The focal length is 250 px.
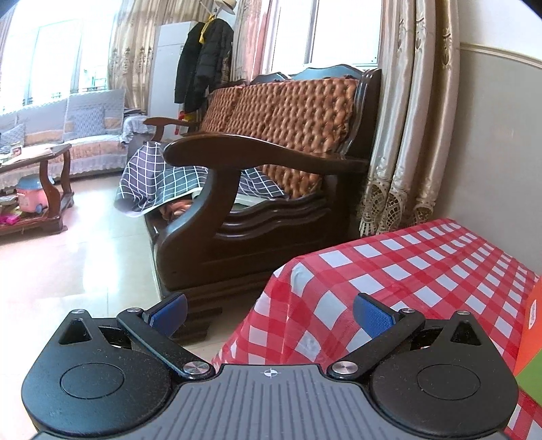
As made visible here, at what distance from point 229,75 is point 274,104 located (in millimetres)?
923

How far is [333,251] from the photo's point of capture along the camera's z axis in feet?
1.054

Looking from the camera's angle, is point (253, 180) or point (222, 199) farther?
point (253, 180)

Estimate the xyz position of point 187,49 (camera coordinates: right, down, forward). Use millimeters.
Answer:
(-705, -1556, 1619)

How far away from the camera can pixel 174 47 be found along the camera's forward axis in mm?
2043

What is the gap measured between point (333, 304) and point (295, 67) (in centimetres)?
145.4

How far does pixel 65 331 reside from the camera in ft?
0.208

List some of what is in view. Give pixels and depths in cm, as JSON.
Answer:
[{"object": "wooden armchair", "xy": [257, 176], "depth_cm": 96.0}, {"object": "floor", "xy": [68, 257], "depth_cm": 87.9}]

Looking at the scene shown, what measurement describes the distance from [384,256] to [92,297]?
919mm

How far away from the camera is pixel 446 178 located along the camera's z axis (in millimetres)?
591

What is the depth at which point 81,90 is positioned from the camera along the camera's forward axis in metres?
2.067

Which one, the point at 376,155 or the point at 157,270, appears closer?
the point at 157,270

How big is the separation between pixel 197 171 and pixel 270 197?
0.253m

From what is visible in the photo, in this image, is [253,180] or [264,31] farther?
[264,31]

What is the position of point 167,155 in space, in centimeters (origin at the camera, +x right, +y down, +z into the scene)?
(-19.1, -14.5, 42.0)

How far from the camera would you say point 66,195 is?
1211mm

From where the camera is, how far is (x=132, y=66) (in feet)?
7.190

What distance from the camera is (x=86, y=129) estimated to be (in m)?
1.960
